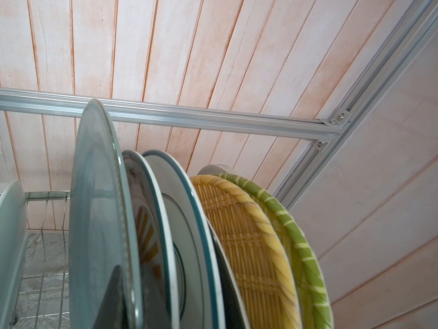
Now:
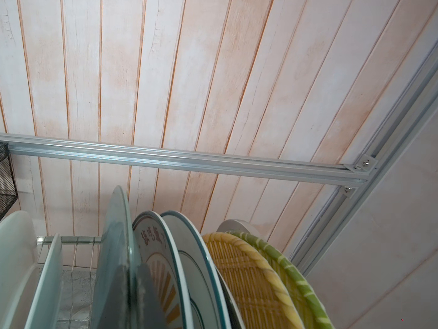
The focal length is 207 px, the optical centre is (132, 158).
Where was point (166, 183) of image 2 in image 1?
[147, 141]
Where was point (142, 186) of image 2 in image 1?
[122, 145]
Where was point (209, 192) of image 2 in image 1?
[190, 150]
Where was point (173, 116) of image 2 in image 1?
[155, 65]
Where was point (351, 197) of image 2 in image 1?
[323, 151]
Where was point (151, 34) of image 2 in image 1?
out of view
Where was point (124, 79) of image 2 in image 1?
[99, 18]
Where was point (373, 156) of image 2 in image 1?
[348, 109]
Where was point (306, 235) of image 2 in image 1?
[278, 189]
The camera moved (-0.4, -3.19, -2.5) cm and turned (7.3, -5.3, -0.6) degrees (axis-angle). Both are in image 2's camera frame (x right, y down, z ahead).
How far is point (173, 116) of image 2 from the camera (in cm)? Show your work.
In image 1: (155, 65)
Lens distortion: small, but non-square pixels can throw off triangulation
Depth ~ 43.9 cm
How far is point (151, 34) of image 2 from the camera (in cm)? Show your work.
In image 1: out of view, so can't triangulate
Depth ~ 37.9 cm
